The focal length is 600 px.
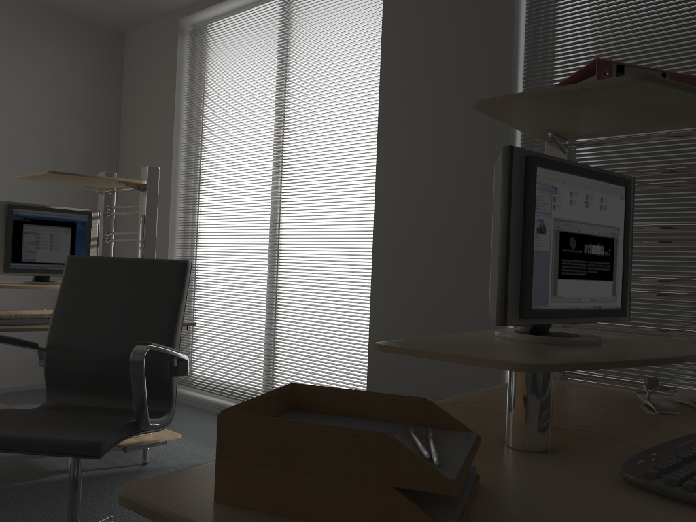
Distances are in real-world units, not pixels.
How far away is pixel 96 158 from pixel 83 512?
11.0ft

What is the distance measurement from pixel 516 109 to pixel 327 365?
8.02 ft

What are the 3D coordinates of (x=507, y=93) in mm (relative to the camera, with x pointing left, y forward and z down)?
(-766, 2896, -805)

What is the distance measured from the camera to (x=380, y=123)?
339cm

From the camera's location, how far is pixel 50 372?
86.4 inches

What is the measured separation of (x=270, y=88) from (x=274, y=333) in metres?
1.67

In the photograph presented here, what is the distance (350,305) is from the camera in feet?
11.7

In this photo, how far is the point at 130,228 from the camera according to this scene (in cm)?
504

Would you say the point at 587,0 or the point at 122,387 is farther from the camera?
the point at 587,0

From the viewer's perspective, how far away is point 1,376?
4.52m

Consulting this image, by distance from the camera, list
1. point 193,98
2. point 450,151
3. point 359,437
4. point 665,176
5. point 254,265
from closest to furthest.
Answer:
1. point 359,437
2. point 665,176
3. point 450,151
4. point 254,265
5. point 193,98

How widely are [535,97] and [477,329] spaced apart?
170cm

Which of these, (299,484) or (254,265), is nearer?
(299,484)

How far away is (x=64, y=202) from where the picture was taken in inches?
191

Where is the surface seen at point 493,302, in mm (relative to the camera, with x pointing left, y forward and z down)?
(-308, 1275, 88)

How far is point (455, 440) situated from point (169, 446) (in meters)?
2.91

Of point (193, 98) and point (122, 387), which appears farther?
point (193, 98)

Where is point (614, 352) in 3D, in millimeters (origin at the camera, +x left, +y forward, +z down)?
(-548, 1237, 188)

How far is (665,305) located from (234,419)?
7.38 feet

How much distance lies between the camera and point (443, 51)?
10.3 ft

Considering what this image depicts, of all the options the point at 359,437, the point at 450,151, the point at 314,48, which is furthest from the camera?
the point at 314,48

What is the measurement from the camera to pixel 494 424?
1.23 m

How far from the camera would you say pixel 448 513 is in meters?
0.70
